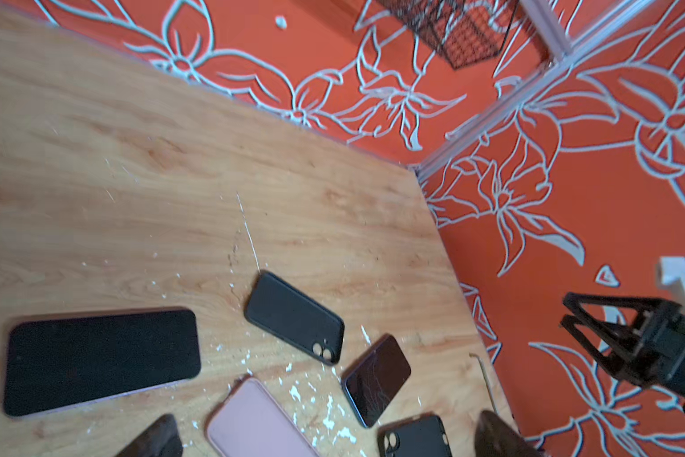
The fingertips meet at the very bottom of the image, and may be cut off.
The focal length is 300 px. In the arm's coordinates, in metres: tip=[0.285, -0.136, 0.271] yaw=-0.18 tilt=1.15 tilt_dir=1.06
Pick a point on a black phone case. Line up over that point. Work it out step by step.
Black phone case: at (281, 310)
Spot straight below the gripper: (152, 455)
Offset right in the image ≈ 0.119 m
Offset up in the image ≈ 0.158 m
Image right, in the arm's axes = (cos(yaw), sin(yaw)) = (cos(-0.18), sin(-0.18)) = (0.984, -0.179)
Image up, in the arm's axes = (-sin(yaw), cos(yaw)) = (0.179, 0.984)
Move = offset right × image right + offset up × image up = 0.119 × (0.984, -0.179) + 0.158 × (0.179, 0.984) = (0.145, 0.134) m
Target = tip + move = (0.285, -0.136) + (0.145, 0.134) = (0.430, -0.002) m
Distance to move = √(0.145² + 0.134²) = 0.197 m
Already lined up (within 0.02 m)? 0.197 ≥ 0.02, so no
